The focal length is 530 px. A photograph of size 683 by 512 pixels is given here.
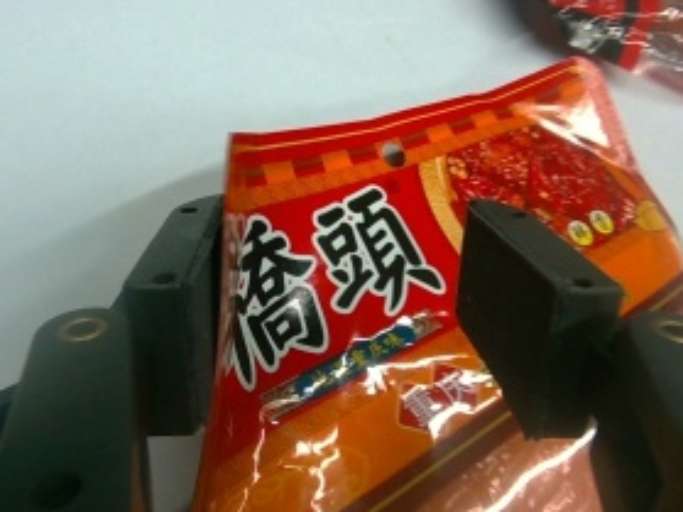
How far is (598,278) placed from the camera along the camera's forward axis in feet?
0.267

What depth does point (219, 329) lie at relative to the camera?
9.8cm

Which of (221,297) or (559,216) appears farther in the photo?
(559,216)

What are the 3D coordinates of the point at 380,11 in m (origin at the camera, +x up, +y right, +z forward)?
(0.089, 0.014, 0.195)

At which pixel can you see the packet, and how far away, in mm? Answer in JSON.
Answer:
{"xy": [383, 327], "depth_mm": 124}

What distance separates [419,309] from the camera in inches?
5.12

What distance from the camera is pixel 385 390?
11.4 centimetres

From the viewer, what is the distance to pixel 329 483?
9.9cm

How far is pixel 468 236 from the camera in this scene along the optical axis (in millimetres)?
105

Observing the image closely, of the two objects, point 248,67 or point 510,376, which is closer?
point 510,376

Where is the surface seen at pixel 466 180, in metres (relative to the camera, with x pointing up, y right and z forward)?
(0.022, 0.036, 0.158)

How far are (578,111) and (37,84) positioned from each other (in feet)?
0.551

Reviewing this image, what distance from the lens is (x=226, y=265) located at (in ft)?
0.325

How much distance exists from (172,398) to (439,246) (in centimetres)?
8.6

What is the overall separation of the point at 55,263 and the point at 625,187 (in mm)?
174

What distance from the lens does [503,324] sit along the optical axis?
0.094 metres

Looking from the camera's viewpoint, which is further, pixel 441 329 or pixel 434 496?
pixel 441 329

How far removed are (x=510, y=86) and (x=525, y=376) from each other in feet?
0.407
